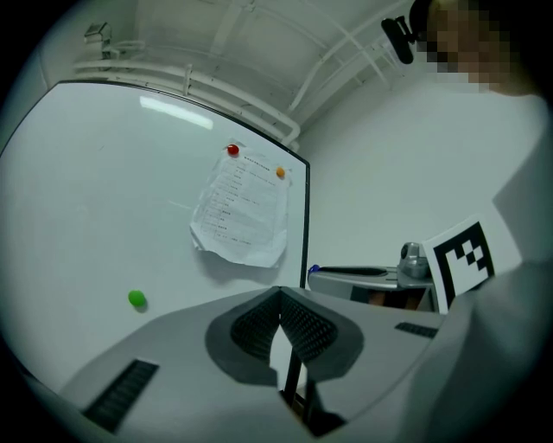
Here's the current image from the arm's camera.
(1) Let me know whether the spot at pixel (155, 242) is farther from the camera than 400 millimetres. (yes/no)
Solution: no
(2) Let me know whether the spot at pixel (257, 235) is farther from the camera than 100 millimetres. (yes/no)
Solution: yes
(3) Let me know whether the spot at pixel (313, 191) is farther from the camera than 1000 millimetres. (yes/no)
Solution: yes
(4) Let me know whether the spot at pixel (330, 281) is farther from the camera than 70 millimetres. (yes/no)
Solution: yes
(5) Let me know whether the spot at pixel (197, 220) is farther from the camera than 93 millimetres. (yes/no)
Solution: yes
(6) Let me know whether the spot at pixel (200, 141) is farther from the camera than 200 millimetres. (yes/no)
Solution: yes
